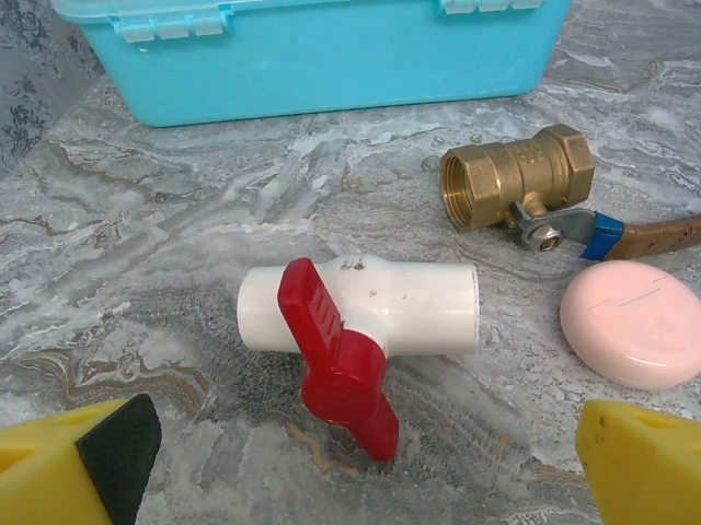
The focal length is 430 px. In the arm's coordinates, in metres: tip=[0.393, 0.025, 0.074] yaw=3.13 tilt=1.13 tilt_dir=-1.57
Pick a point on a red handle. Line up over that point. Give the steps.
Red handle: at (344, 377)
Going straight down, the gripper lands at: (366, 485)
Error right in the image ≈ -0.005 m
Error up in the image ≈ 0.016 m
Image right, in the arm's axes = (cos(yaw), sin(yaw)) = (cos(3.13), sin(3.13)) = (-1.000, 0.012)
Image up, in the arm's axes = (-sin(yaw), cos(yaw)) = (-0.012, -1.000)
Move = error right × image right + error up × image up = -0.005 × (-1.000, 0.012) + 0.016 × (-0.012, -1.000) = (0.005, -0.016) m
Goal = tip + move = (0.393, 0.025) + (0.005, -0.016) = (0.398, 0.009) m
Distance to move = √(0.005² + (-0.016)²) = 0.017 m
Lined up to begin with (within 0.02 m)? 0.017 < 0.02, so yes
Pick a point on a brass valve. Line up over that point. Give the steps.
Brass valve: at (520, 181)
Going straight down, the gripper lands at: (366, 485)
Error right in the image ≈ 0.065 m
Error up in the image ≈ 0.107 m
Image right, in the arm's axes = (cos(yaw), sin(yaw)) = (cos(3.13), sin(3.13)) = (-1.000, 0.012)
Image up, in the arm's axes = (-sin(yaw), cos(yaw)) = (-0.012, -1.000)
Move = error right × image right + error up × image up = 0.065 × (-1.000, 0.012) + 0.107 × (-0.012, -1.000) = (-0.066, -0.106) m
Goal = tip + move = (0.393, 0.025) + (-0.066, -0.106) = (0.327, -0.081) m
Distance to move = √((-0.066)² + (-0.106)²) = 0.125 m
Lined up to begin with (within 0.02 m)? 0.125 ≥ 0.02, so no
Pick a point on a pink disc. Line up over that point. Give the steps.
Pink disc: at (632, 324)
Going straight down, the gripper lands at: (366, 485)
Error right in the image ≈ 0.092 m
Error up in the image ≈ 0.046 m
Image right, in the arm's axes = (cos(yaw), sin(yaw)) = (cos(3.13), sin(3.13)) = (-1.000, 0.012)
Image up, in the arm's axes = (-sin(yaw), cos(yaw)) = (-0.012, -1.000)
Move = error right × image right + error up × image up = 0.092 × (-1.000, 0.012) + 0.046 × (-0.012, -1.000) = (-0.093, -0.045) m
Goal = tip + move = (0.393, 0.025) + (-0.093, -0.045) = (0.300, -0.020) m
Distance to move = √((-0.093)² + (-0.045)²) = 0.103 m
Lined up to begin with (within 0.02 m)? 0.103 ≥ 0.02, so no
